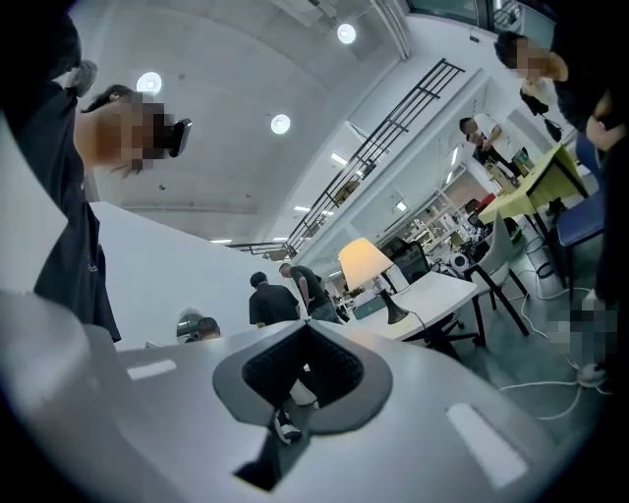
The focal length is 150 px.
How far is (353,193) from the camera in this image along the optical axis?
11.269ft

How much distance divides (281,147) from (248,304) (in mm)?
4554

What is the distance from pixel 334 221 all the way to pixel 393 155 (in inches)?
83.82

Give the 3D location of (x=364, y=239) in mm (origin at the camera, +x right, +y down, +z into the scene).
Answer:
(220, -43, 601)

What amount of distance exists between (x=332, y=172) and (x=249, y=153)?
10.325 ft

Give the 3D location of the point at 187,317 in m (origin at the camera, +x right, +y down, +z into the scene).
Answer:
(-1.520, 0.839, 1.413)

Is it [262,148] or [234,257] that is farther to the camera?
[262,148]

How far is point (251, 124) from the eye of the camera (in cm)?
331.0

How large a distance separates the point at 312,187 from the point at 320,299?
5013 millimetres

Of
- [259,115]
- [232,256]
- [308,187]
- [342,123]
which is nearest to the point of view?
[232,256]

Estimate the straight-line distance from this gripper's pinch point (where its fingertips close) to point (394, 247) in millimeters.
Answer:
1593

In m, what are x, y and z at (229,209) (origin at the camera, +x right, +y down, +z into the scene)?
(-3.253, -1.576, 5.380)

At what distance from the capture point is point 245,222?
19.998 feet

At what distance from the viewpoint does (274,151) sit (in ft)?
13.720

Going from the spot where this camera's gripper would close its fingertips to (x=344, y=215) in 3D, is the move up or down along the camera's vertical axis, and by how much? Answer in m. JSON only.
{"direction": "up", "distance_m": 0.937}

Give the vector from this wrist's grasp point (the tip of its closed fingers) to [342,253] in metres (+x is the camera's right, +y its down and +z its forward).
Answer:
(0.136, -0.034, 0.505)

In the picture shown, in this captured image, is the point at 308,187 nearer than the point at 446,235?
No

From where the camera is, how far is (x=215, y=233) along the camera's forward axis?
5.926 meters

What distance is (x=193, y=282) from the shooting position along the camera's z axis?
171.0 cm

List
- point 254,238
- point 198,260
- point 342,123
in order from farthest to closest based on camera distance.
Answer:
point 254,238, point 342,123, point 198,260

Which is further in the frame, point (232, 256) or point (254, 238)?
point (254, 238)

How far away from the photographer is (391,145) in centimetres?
289.7

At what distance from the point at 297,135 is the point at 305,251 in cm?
372.7

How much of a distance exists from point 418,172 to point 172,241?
5376 mm

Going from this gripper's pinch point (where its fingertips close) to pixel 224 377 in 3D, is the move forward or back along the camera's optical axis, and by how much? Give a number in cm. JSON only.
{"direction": "back", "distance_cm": 6.4}

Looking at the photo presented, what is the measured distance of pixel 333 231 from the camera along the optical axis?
161.08 inches

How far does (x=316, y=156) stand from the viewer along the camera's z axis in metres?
4.619
